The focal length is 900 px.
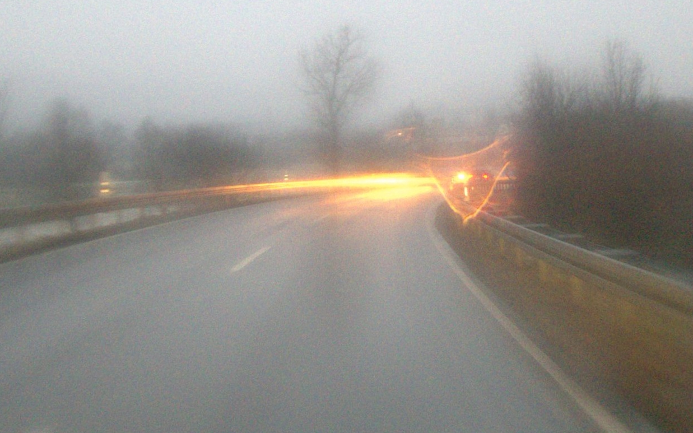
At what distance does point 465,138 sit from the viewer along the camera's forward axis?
20.3 meters

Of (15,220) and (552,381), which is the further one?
(15,220)

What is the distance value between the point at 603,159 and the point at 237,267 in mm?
12980

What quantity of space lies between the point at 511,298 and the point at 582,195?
13834mm

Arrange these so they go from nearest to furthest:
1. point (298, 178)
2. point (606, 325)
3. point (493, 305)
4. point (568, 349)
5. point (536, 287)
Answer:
1. point (568, 349)
2. point (606, 325)
3. point (493, 305)
4. point (536, 287)
5. point (298, 178)

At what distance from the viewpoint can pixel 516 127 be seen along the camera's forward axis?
1292 inches

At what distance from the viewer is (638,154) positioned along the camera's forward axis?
25280 mm

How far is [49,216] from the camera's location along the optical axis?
16.4 m

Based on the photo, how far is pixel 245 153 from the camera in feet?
204

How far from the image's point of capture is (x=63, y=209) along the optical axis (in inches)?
691

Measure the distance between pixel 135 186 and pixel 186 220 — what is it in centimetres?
426

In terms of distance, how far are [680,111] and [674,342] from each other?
16.6 metres

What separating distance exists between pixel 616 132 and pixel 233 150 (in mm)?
39287

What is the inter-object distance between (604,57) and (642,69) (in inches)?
68.1

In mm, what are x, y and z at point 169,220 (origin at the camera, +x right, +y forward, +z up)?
(-5117, 26155, -104)

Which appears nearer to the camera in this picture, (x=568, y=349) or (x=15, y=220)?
(x=568, y=349)

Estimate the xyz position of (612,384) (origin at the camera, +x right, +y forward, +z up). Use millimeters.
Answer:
(2022, 6971, -1214)

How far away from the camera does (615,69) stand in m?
41.1

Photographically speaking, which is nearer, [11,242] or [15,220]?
[15,220]

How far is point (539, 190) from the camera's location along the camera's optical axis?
31.2 metres

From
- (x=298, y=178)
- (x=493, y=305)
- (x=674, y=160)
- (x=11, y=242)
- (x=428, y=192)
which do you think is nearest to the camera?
(x=493, y=305)

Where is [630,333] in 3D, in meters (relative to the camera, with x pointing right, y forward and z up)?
(2.77, 8.93, -1.08)

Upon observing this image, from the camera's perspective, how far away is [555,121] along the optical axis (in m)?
30.7
